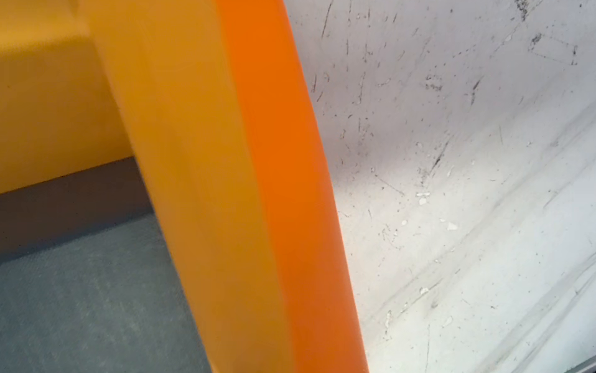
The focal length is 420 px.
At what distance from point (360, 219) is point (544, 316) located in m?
0.226

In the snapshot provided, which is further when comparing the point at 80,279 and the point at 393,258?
the point at 393,258

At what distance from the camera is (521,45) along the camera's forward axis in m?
0.283

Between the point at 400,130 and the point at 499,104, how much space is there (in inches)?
3.26

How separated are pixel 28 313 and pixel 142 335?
34 mm

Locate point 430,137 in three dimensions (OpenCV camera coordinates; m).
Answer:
(0.084, -0.030, 0.271)

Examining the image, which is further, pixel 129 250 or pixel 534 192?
pixel 534 192

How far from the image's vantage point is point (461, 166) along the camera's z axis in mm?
290

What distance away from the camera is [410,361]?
0.320 m

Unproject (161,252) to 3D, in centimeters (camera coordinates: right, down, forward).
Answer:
(-4.4, 2.0, 13.6)

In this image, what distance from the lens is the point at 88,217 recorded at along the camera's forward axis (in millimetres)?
132

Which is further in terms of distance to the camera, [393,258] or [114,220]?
[393,258]

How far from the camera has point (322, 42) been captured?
223mm

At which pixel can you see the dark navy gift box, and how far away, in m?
(8,353), 0.124 m

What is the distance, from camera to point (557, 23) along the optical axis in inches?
11.45

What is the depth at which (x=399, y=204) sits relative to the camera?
0.275m

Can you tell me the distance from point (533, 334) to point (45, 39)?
41.4cm

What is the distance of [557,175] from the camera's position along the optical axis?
336 millimetres
